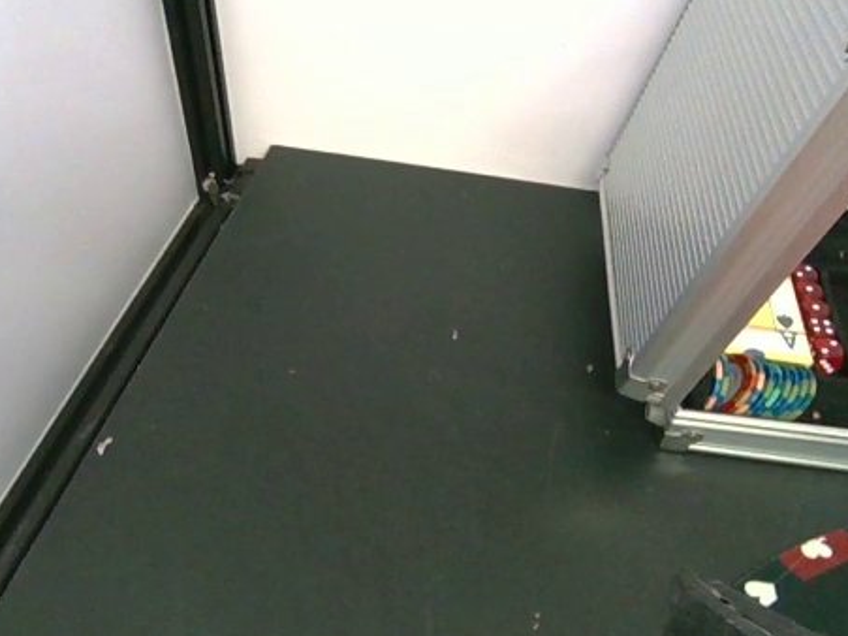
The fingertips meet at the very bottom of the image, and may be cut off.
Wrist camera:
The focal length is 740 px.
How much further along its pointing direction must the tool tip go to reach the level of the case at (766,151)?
approx. 23 centimetres
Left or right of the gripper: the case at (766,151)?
right
